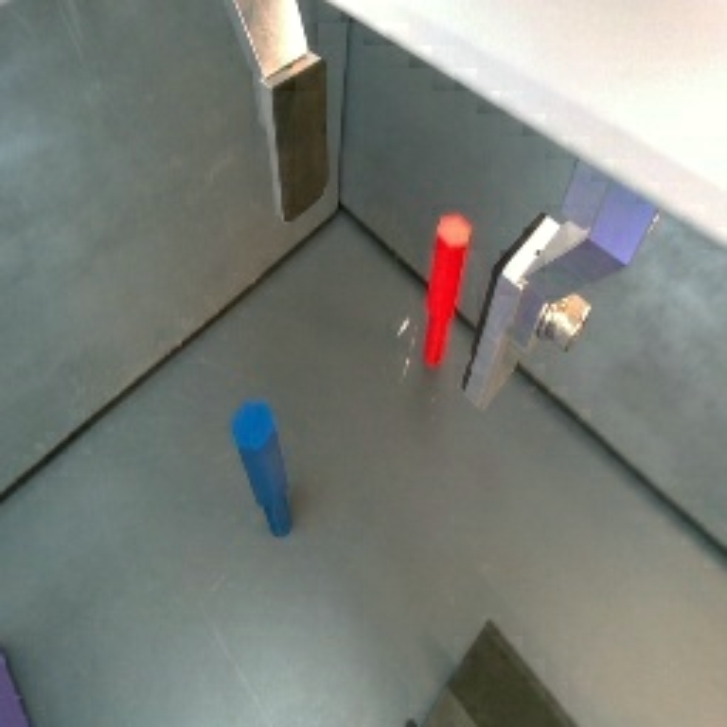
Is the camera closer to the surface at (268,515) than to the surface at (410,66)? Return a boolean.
true
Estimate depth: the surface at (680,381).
The surface at (680,381) sits about 11.0 inches away.
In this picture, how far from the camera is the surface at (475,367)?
The depth is 5.2 inches.
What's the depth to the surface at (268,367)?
14.2 inches.
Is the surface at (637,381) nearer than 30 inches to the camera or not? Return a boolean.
true
